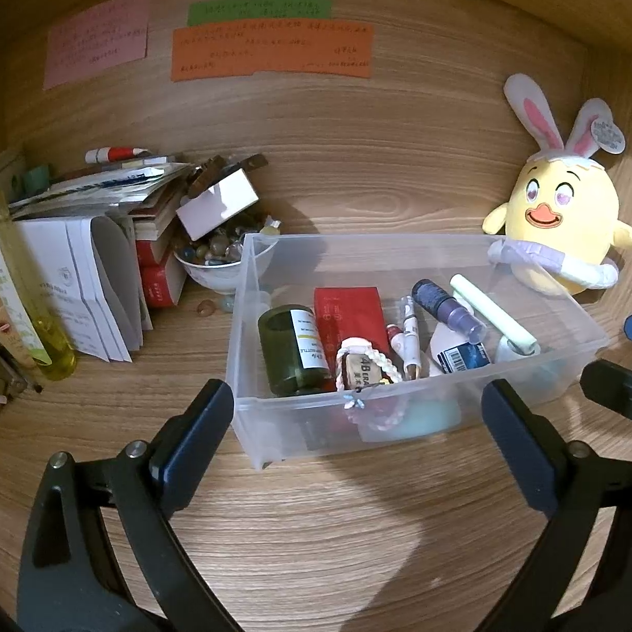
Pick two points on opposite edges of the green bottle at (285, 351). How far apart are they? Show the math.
True size ≈ 3.8 cm
Endpoints: (263, 357), (320, 344)
Size in the image = √((320 − 263)² + (357 − 344)²) = 58 px
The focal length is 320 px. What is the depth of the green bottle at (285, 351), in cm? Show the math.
Distance from the camera = focal length × true size / size in the image = 320 × 3.8 / 58 = 21.0 cm
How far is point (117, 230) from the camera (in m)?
0.18
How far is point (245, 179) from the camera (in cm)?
25.4
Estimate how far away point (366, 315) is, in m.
0.26
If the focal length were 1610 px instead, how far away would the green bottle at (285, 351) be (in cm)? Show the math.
Distance from the camera = focal length × true size / size in the image = 1610 × 3.8 / 58 = 105.5 cm
